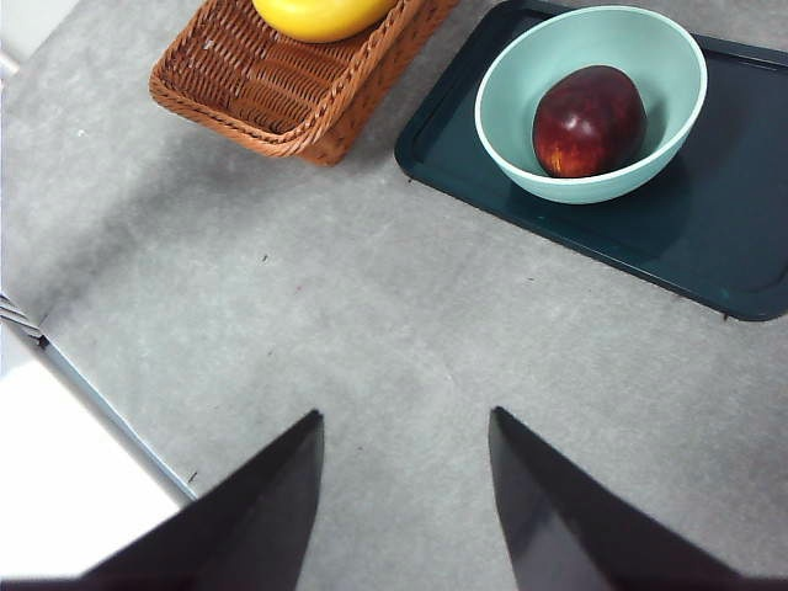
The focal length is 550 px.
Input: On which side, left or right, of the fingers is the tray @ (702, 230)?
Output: Right
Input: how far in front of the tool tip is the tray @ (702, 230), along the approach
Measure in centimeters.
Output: 19.5 cm
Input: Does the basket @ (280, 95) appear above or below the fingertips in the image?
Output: Above
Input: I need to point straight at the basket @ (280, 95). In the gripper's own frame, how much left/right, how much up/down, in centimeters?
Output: Left by 10.3 cm, up by 5.8 cm
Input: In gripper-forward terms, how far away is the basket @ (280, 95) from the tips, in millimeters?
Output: 390 mm
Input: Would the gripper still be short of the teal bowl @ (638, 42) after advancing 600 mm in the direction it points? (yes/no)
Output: No
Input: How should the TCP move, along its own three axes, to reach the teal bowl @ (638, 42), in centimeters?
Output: Right by 13.6 cm, up by 9.1 cm, forward by 25.0 cm
